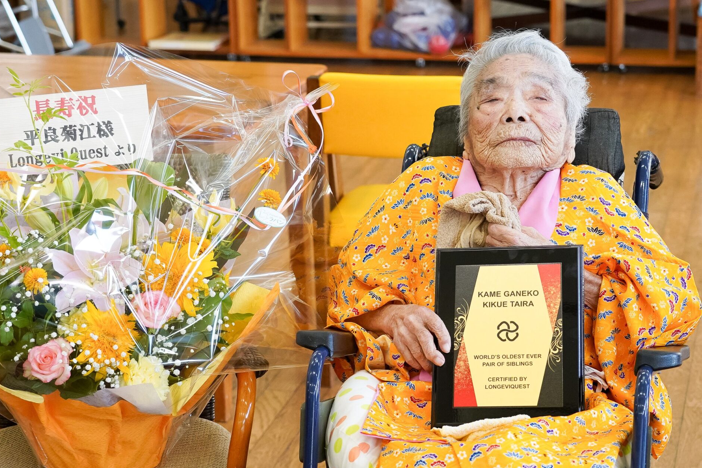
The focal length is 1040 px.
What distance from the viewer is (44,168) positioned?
146 cm

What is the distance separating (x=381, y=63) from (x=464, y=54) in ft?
14.2

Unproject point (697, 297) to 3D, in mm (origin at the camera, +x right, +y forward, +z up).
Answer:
(605, 1842, -110)

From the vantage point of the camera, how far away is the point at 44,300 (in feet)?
4.63

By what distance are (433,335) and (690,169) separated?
3148 millimetres

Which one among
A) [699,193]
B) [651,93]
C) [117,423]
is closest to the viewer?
[117,423]

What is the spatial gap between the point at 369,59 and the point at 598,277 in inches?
191

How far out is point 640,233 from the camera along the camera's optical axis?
190cm

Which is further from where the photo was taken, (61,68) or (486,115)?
(61,68)

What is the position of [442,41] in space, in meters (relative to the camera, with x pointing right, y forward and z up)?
(0.54, 6.17, 1.14)

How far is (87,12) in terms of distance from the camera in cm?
670

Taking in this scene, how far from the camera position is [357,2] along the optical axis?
20.3ft

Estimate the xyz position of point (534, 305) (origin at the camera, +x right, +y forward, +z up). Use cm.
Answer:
(30, 172, -12)

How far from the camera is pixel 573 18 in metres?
6.89

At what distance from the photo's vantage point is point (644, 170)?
207 cm

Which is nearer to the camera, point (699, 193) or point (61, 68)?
point (61, 68)

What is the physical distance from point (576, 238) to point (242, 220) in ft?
2.28

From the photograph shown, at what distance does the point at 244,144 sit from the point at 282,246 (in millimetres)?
174

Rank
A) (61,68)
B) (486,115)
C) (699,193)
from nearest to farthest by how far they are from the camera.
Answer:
(486,115)
(61,68)
(699,193)

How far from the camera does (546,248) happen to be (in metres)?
1.71

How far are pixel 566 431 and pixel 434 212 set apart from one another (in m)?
0.51

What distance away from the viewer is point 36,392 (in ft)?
4.68

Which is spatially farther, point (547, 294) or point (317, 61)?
point (317, 61)
